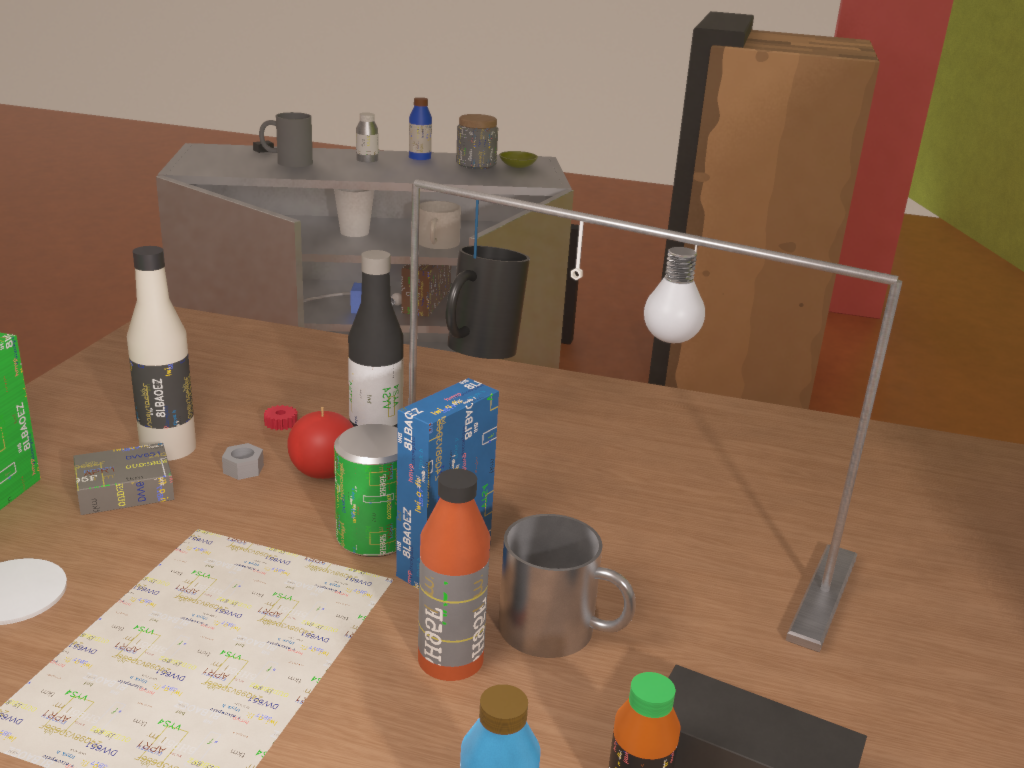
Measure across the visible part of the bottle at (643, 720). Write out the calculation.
Physical span ≈ 4.4 cm
Endpoints: (615, 717), (679, 726)
Span in the image = √((679 − 615)² + (726 − 717)²) = 65 px
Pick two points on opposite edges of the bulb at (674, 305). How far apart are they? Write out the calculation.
Physical span ≈ 8.3 cm
Endpoints: (674, 247), (674, 342)
Span in the image = 342 − 247 = 95 px
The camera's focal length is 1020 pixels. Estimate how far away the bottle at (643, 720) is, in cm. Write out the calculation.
Distance = focal length × physical span ÷ span in the image = 1020 × 4.4 ÷ 65 = 69.0 cm
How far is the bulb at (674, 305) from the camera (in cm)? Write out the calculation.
Distance = focal length × physical span ÷ span in the image = 1020 × 8.3 ÷ 95 = 89.1 cm
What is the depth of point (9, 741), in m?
0.753
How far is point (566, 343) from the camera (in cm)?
325.9
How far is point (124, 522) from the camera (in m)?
1.011
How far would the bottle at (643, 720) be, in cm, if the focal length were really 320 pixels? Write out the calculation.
Distance = focal length × physical span ÷ span in the image = 320 × 4.4 ÷ 65 = 21.7 cm
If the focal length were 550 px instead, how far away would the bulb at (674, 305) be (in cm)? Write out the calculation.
Distance = focal length × physical span ÷ span in the image = 550 × 8.3 ÷ 95 = 48.1 cm
